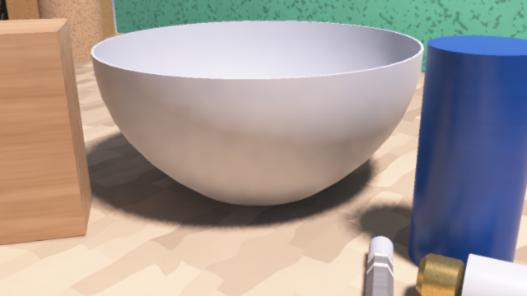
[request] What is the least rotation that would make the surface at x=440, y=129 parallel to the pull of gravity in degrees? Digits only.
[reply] 0
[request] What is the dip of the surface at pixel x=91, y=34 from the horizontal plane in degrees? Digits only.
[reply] 87
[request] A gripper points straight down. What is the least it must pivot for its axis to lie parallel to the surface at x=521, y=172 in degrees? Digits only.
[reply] 0
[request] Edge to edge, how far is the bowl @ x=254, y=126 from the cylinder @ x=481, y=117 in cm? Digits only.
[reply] 1.6
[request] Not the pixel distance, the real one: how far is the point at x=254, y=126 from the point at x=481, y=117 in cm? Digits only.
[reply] 7.4
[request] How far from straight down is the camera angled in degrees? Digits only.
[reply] 69
